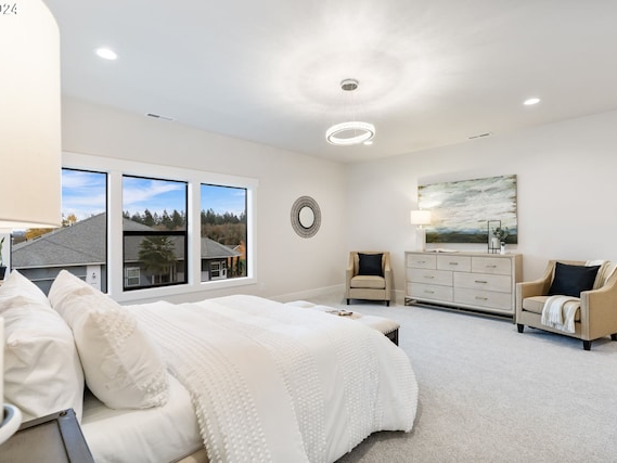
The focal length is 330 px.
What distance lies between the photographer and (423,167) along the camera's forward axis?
18.4ft

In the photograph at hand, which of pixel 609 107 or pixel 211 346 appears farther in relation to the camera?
pixel 609 107

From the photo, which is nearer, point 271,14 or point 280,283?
point 271,14

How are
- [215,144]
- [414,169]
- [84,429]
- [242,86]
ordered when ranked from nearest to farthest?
[84,429] < [242,86] < [215,144] < [414,169]

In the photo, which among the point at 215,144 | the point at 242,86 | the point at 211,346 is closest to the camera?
the point at 211,346

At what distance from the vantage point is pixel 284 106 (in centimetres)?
373

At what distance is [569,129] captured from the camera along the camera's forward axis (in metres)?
4.16

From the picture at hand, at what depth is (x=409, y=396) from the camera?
1973 mm

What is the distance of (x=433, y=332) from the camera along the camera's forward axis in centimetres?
388

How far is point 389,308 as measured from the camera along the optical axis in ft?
16.9

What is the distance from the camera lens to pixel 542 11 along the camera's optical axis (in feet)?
6.97

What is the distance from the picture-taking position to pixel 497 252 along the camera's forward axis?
4.66 m

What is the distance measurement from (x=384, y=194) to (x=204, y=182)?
325 centimetres

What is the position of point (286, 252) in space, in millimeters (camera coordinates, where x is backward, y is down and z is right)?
(-5685, 357, -367)

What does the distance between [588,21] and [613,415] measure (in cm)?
265

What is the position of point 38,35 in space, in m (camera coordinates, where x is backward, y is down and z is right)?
(-0.49, -0.29, -0.39)

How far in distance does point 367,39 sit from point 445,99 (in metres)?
1.49

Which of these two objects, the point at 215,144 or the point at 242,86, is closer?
the point at 242,86

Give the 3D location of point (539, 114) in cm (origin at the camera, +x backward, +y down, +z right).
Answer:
(-396, -144, 284)

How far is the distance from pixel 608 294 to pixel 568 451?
236 centimetres

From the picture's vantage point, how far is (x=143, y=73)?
3004 mm

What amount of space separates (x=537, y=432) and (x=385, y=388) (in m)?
0.97

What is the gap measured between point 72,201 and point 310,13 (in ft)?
10.9
